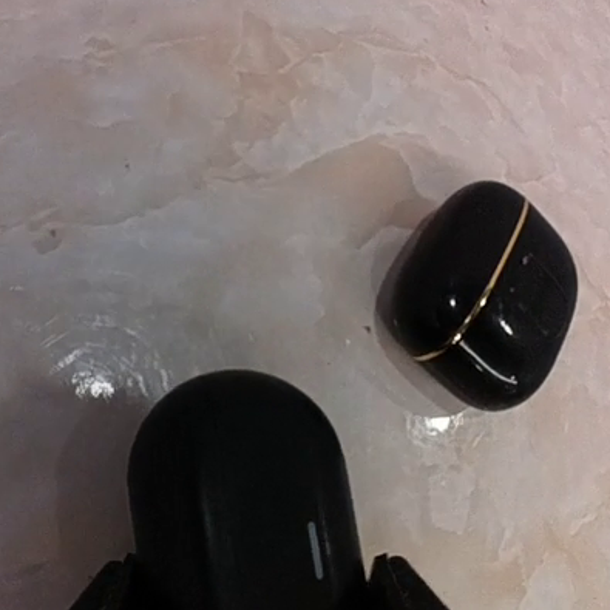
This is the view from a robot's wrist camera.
Find a smooth black charging case and give the pixel. If something is missing from the image, reply 'null'. Answer: x=244, y=522
